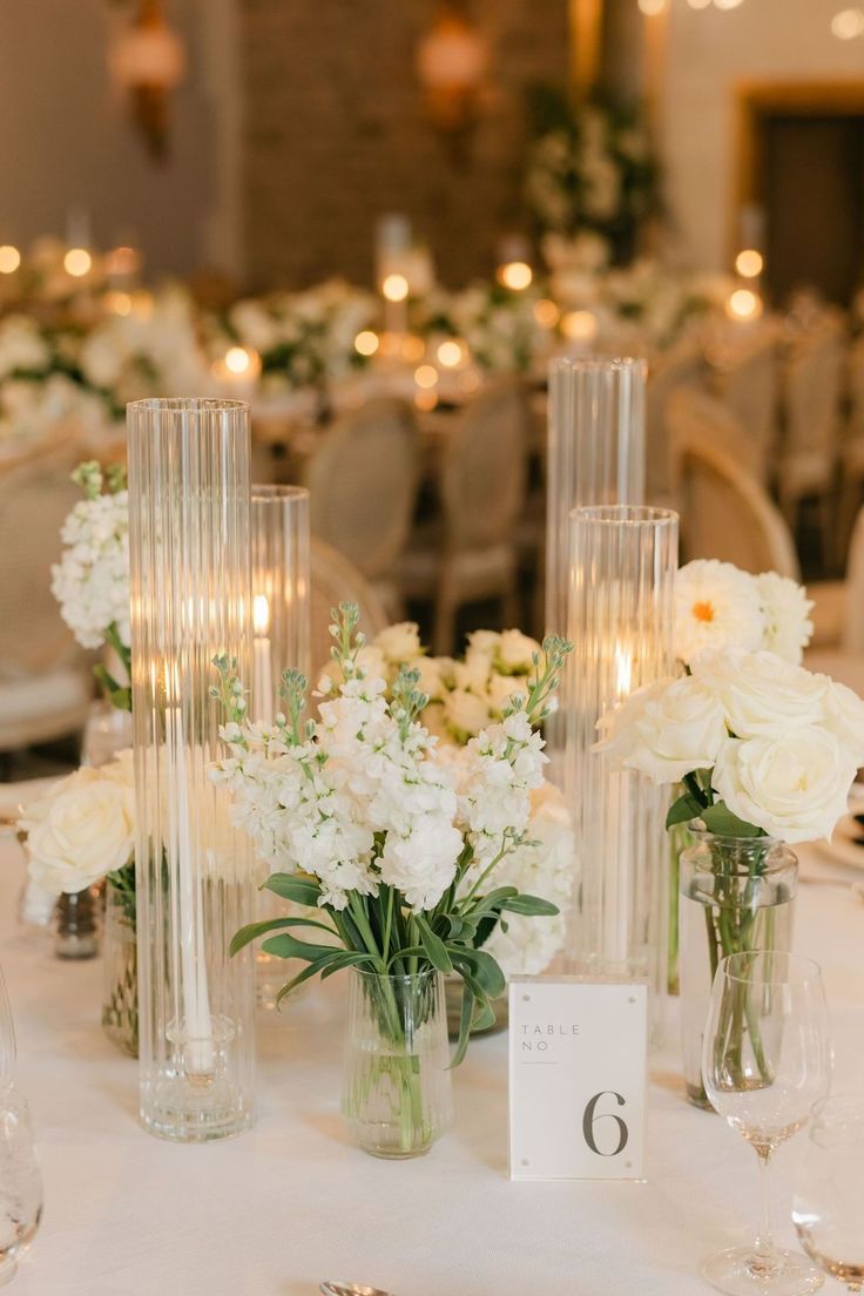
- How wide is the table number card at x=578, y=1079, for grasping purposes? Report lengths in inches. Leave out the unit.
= 4.0
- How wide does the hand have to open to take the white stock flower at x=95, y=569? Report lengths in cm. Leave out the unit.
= 6.6
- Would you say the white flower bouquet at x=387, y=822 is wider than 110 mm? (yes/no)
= Yes
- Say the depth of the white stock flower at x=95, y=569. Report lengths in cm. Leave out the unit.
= 239.8
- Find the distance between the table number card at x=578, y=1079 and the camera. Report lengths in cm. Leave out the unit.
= 210.6
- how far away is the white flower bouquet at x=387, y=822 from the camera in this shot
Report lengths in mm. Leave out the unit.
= 2021
